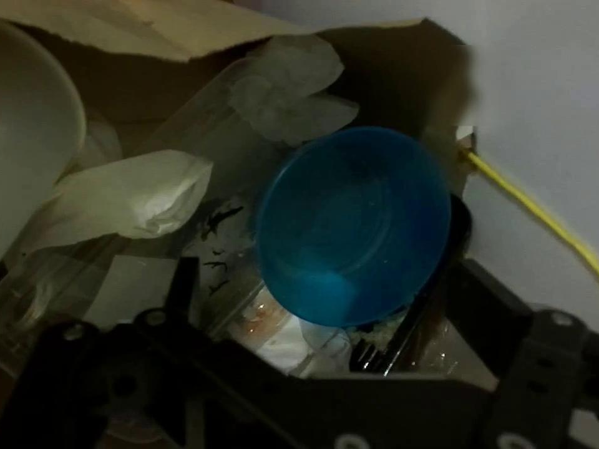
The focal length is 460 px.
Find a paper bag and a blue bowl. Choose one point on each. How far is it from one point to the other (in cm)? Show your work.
Paper bag: pixel (194, 33), depth ≈ 17.6 cm
Blue bowl: pixel (354, 227), depth ≈ 31.3 cm
Offset in the image plane ≈ 12.3 cm
Depth offset = 31.3 - 17.6 = 13.7 cm
Distance = √(offset in the image plane² + depth offset²) = √(12.3² + 13.7²) = 18.4 cm
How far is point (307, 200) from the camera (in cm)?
29.8
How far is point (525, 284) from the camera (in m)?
0.241
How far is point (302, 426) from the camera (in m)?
0.072
